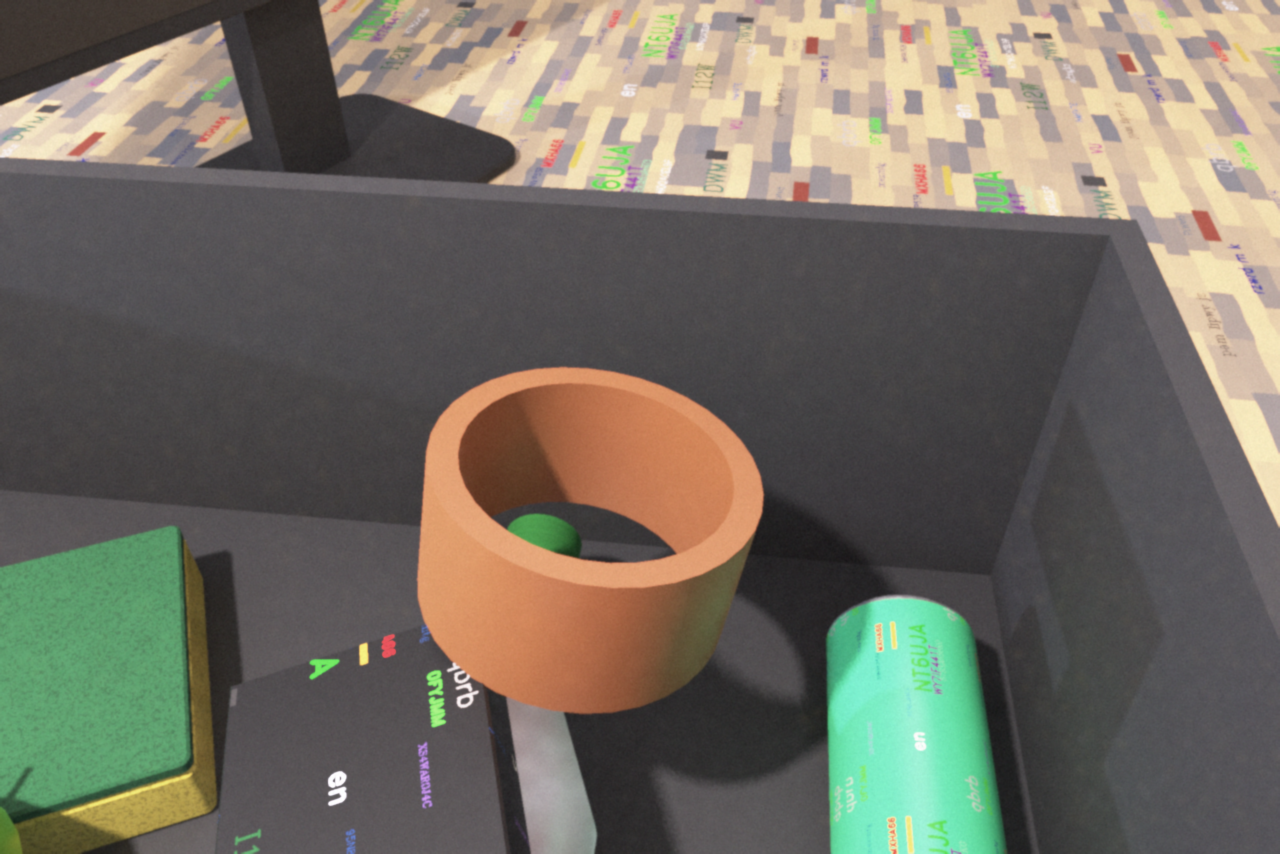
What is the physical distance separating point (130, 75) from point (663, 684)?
0.776 meters

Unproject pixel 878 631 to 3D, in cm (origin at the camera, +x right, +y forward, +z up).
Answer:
(8.2, 35.3, -7.1)

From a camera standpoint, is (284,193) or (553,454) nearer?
(553,454)

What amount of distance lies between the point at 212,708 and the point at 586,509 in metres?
0.164

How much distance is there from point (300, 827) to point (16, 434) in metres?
0.289

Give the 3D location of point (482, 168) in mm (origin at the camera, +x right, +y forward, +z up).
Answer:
(-106, 688, 174)

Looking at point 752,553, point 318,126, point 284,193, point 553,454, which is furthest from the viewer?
point 318,126

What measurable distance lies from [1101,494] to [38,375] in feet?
1.333

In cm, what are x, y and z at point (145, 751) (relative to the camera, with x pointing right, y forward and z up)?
(-16.3, 33.8, -10.7)

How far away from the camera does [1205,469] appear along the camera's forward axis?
0.247 m

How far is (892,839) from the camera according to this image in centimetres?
29.8

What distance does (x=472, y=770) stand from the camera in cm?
25.4

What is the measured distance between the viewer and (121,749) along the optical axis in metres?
0.339

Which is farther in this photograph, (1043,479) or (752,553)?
(752,553)

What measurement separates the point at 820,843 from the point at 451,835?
15.7cm

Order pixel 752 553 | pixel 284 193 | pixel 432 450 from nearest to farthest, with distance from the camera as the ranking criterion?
pixel 432 450
pixel 284 193
pixel 752 553

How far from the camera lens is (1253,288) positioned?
0.598 metres

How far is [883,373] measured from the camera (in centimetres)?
37.0

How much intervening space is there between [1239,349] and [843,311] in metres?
0.324

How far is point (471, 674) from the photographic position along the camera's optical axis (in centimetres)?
27.4

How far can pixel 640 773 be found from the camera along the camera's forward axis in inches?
14.50

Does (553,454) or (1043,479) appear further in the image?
(1043,479)

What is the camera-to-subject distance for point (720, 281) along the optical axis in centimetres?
35.2
